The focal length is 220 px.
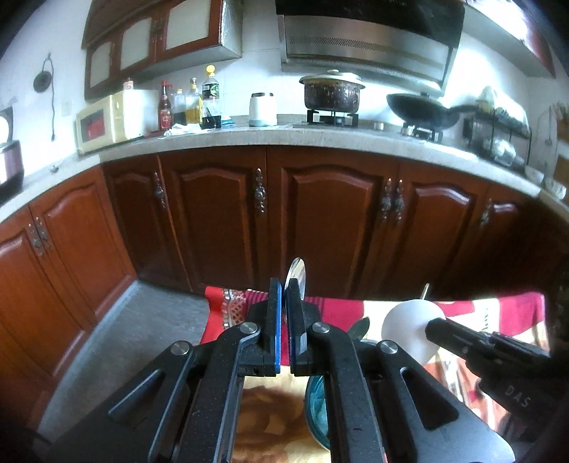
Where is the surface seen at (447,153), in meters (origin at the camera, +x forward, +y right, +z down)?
(0.482, 0.495, -0.237)

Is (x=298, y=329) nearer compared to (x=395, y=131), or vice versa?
(x=298, y=329)

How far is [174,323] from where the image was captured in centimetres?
90.0

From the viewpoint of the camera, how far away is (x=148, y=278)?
1047mm

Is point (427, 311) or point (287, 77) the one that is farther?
point (287, 77)

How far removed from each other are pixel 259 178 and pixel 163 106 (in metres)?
0.694

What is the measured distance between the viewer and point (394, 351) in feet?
0.200

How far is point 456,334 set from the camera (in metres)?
0.101

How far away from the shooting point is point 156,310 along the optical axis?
95.3cm

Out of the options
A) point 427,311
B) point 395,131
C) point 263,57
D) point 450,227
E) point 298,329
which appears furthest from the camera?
point 263,57

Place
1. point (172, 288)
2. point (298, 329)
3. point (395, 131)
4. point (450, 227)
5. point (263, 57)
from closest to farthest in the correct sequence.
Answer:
point (298, 329) → point (450, 227) → point (395, 131) → point (263, 57) → point (172, 288)

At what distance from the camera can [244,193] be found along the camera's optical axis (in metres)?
0.690

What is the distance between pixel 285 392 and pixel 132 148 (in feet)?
2.912

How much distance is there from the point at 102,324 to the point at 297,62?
1.641m

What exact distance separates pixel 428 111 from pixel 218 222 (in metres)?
0.881

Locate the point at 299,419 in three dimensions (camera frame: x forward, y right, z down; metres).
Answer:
(0.217, 0.025, 0.252)

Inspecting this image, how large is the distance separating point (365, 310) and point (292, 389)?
6.71 inches

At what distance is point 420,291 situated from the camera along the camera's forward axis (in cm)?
77.1

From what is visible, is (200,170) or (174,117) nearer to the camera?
(200,170)

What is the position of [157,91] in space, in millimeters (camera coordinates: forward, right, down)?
(930, -721, -826)

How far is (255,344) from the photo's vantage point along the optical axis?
0.075m

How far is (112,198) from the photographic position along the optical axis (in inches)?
31.30

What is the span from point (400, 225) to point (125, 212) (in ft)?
3.694
